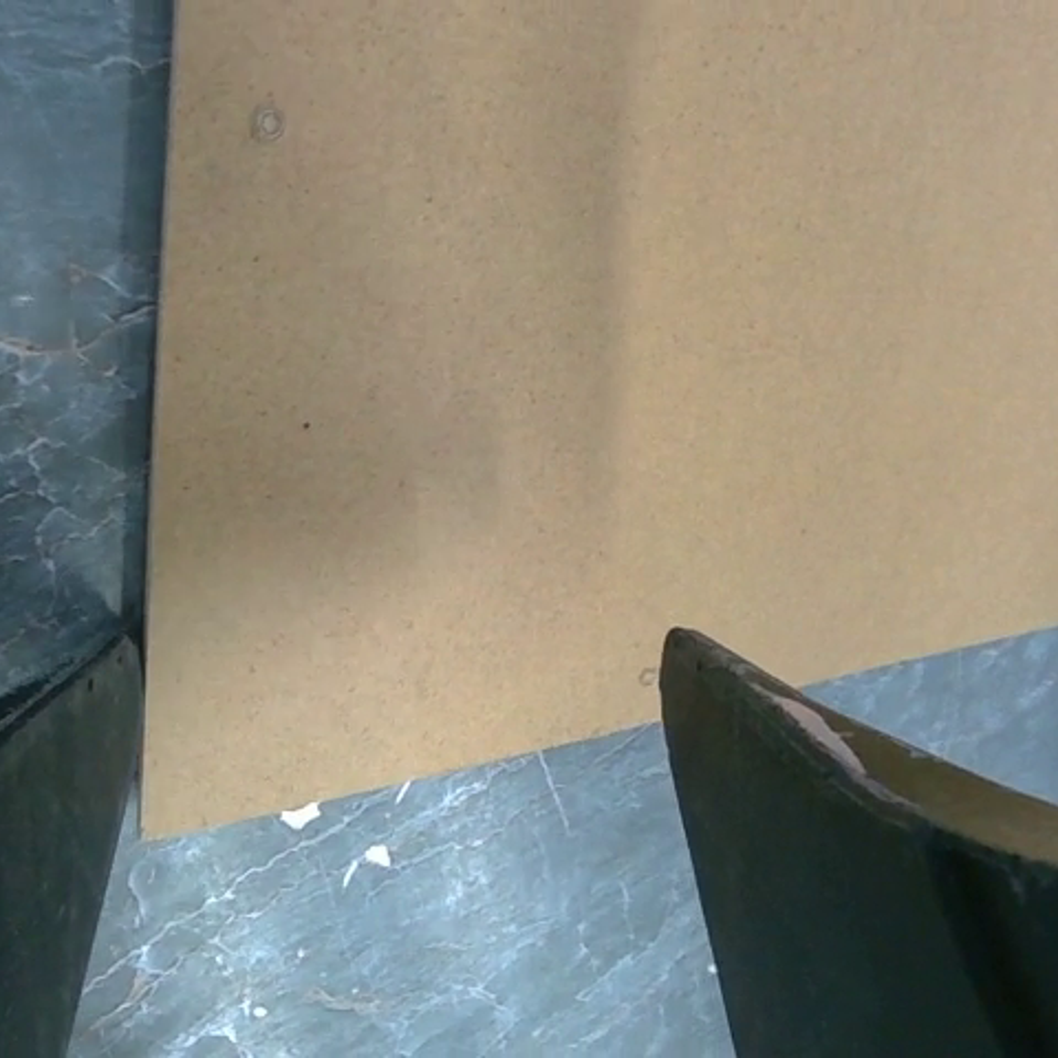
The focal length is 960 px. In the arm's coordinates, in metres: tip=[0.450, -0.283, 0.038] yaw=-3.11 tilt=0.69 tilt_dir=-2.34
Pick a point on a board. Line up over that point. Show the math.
Board: pixel (697, 329)
Going straight down, the gripper lands at: (336, 595)
Error right in the picture ~ 0.078 m
Error up in the picture ~ 0.038 m
Picture right, in the arm's axes = (cos(yaw), sin(yaw)) = (cos(-3.11), sin(-3.11)) = (-1.000, -0.032)
Picture up, in the arm's axes = (-sin(yaw), cos(yaw)) = (0.032, -1.000)
Move = error right * picture right + error up * picture up = 0.078 * (-1.000, -0.032) + 0.038 * (0.032, -1.000) = (-0.077, -0.040) m
Goal = tip + move = (0.450, -0.283) + (-0.077, -0.040) = (0.373, -0.323) m
Distance to move = sqrt((-0.077)**2 + (-0.040)**2) = 0.087 m
Lined up before moving (within 0.02 m)? 0.087 >= 0.02, so no
